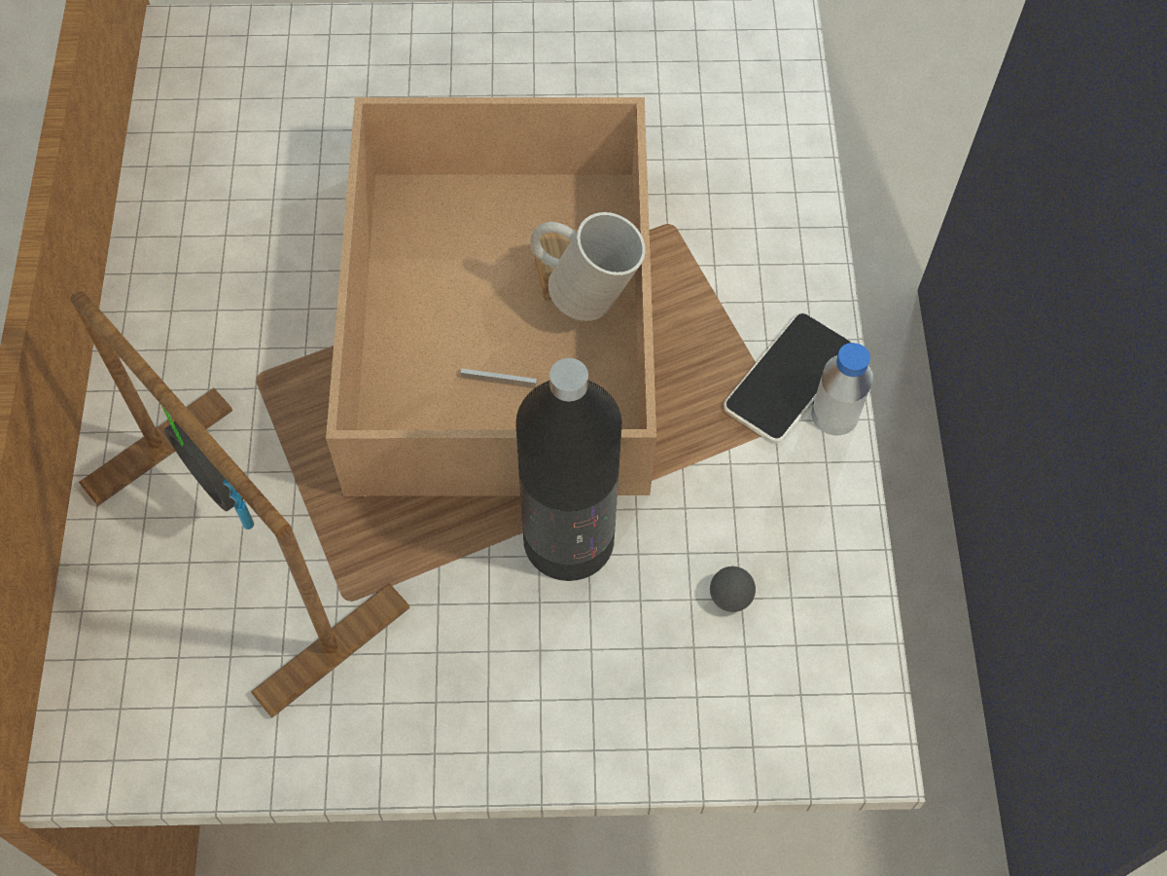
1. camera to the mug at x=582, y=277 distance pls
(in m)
Approximately 1.41 m.
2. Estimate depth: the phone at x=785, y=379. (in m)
That's 1.50 m.
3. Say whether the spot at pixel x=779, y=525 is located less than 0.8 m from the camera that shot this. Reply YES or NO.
NO.
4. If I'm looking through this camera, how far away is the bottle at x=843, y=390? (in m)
1.40 m, roughly.
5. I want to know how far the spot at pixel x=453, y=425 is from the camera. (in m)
The depth is 1.47 m.
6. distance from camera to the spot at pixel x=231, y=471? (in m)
That's 1.14 m.
